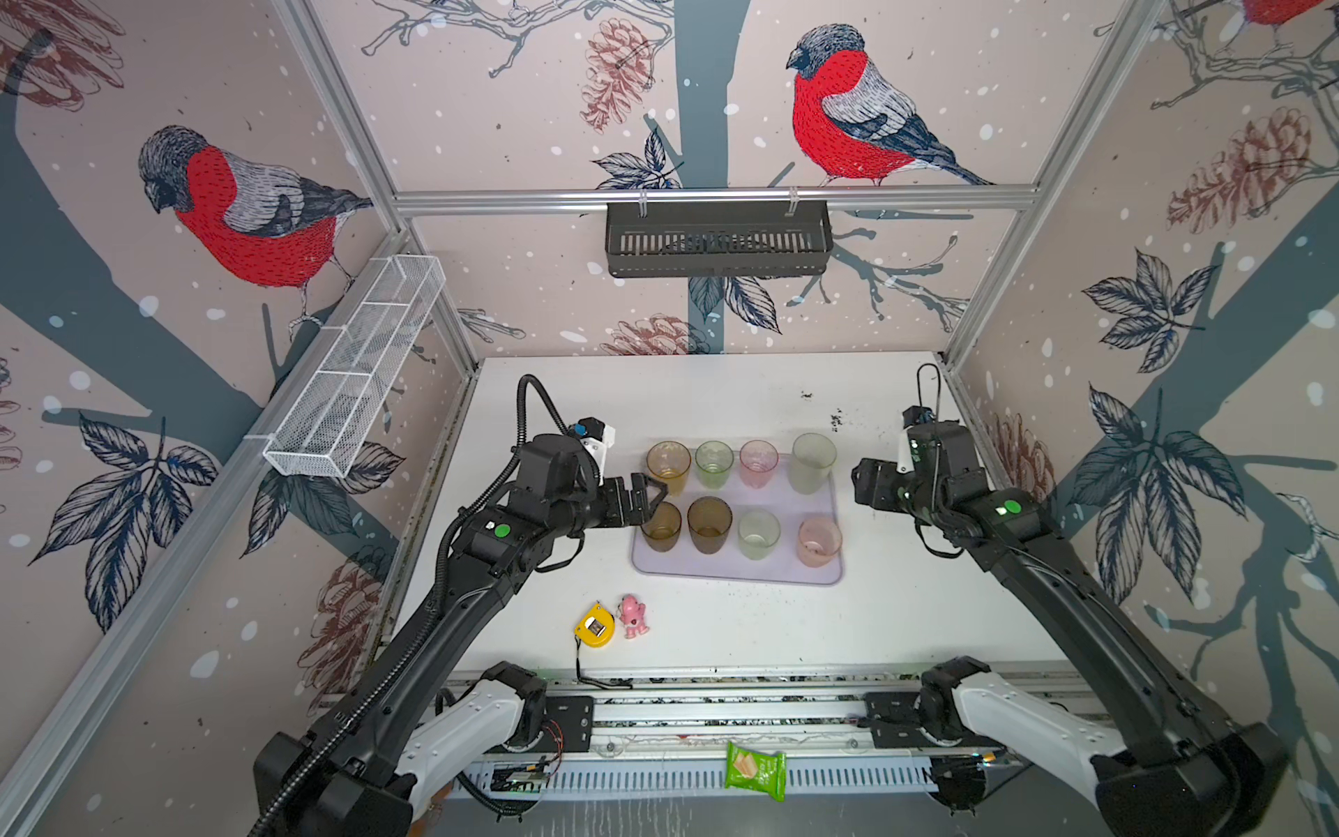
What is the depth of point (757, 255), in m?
1.06
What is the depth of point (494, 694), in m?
0.62
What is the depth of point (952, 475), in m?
0.56
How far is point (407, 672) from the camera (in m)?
0.43
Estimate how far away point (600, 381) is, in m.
1.23
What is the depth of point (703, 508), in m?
0.88
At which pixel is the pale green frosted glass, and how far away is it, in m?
(813, 455), 0.931 m
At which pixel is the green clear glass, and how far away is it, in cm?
(714, 460), 100.2 cm
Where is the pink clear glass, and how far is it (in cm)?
(759, 460), 101.9 cm
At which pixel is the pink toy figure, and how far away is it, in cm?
(631, 611), 83.0 cm
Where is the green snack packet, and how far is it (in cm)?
(743, 764), 69.6 cm
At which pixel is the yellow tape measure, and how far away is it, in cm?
(595, 626), 81.6 cm
